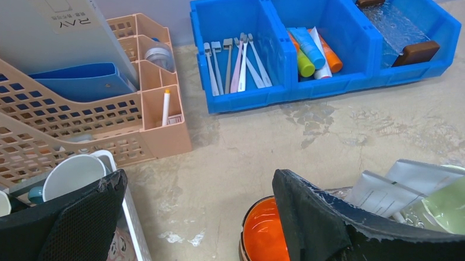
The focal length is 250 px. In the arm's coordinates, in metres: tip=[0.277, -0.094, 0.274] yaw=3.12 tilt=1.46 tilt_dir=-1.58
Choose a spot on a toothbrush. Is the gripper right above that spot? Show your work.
Toothbrush: pixel (265, 78)
Going straight down, the gripper lands at: (225, 257)
Gap right in the image ≈ 0.090 m
Gap up in the image ≈ 0.337 m
Image right, in the arm's axes = (cos(yaw), sin(yaw)) = (cos(3.12), sin(3.12)) = (-1.000, 0.022)
Image up, in the arm's axes = (-sin(yaw), cos(yaw)) = (-0.022, -1.000)
Move = gap right × image right + gap up × image up = 0.090 × (-1.000, 0.022) + 0.337 × (-0.022, -1.000) = (-0.097, -0.335) m
Goal = tip + move = (0.277, -0.094) + (-0.097, -0.335) = (0.180, -0.429) m
Distance to move = √((-0.097)² + (-0.335)²) = 0.349 m
Lined up (within 0.02 m)? 0.349 ≥ 0.02, so no
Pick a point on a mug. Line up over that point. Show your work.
Mug: pixel (83, 168)
Going straight down, the gripper lands at: (225, 257)
Gap right in the image ≈ -0.191 m
Gap up in the image ≈ 0.098 m
Image right, in the arm's axes = (cos(yaw), sin(yaw)) = (cos(3.12), sin(3.12)) = (-1.000, 0.022)
Image up, in the arm's axes = (-sin(yaw), cos(yaw)) = (-0.022, -1.000)
Move = gap right × image right + gap up × image up = -0.191 × (-1.000, 0.022) + 0.098 × (-0.022, -1.000) = (0.189, -0.102) m
Goal = tip + move = (0.277, -0.094) + (0.189, -0.102) = (0.466, -0.196) m
Distance to move = √(0.189² + (-0.102)²) = 0.215 m
Already lined up (within 0.02 m)? 0.215 ≥ 0.02, so no
